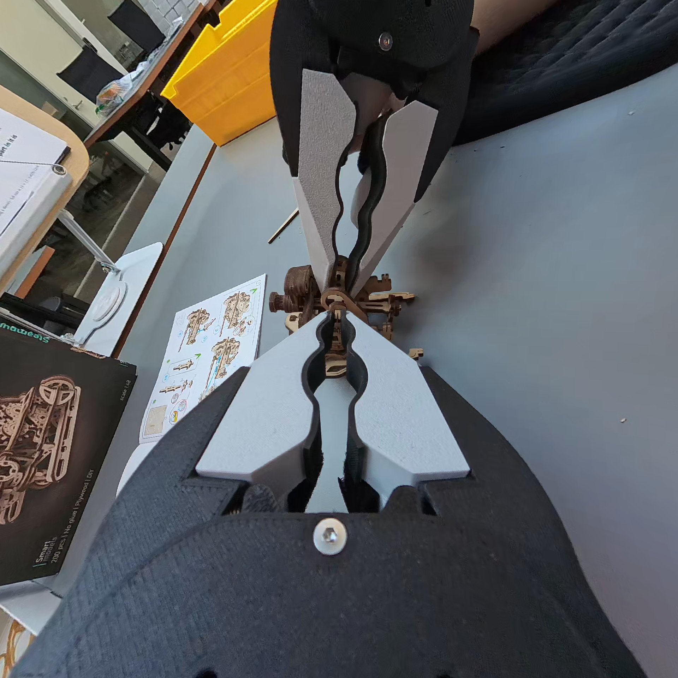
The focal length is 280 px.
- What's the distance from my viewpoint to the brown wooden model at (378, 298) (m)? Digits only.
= 0.174
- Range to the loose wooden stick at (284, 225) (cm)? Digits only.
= 30.8
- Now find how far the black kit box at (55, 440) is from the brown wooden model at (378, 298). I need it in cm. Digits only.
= 32.3
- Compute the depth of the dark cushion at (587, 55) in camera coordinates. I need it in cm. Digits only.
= 18.7
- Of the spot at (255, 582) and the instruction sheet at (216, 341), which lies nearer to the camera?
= spot at (255, 582)
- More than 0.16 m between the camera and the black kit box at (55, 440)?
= yep
